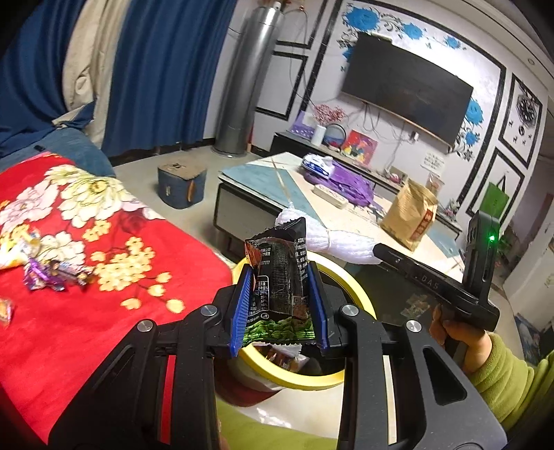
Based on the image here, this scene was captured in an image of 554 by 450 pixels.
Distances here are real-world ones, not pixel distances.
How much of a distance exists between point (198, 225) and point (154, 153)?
119.4 centimetres

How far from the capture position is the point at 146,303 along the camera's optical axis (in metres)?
0.17

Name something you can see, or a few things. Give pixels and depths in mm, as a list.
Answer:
- red floral blanket (104, 311): 145 mm
- dark snack wrapper (280, 276): 105 mm

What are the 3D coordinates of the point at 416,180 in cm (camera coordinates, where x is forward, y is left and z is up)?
(175.6, -137.5, 39.8)

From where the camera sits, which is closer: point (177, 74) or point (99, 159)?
point (99, 159)

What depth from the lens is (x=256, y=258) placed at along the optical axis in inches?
4.40

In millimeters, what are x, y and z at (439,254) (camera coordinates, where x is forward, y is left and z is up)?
(827, -808, -172)

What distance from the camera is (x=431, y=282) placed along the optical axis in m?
0.16

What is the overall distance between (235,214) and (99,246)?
2.229 ft

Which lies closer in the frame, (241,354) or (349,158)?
(241,354)

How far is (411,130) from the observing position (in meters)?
1.61

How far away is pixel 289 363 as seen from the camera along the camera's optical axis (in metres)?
0.40

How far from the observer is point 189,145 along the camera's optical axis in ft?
6.93

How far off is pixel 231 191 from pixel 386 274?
67.3 centimetres

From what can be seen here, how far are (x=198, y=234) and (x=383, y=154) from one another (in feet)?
5.90

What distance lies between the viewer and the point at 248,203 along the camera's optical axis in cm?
82.8

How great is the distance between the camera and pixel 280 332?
0.10m
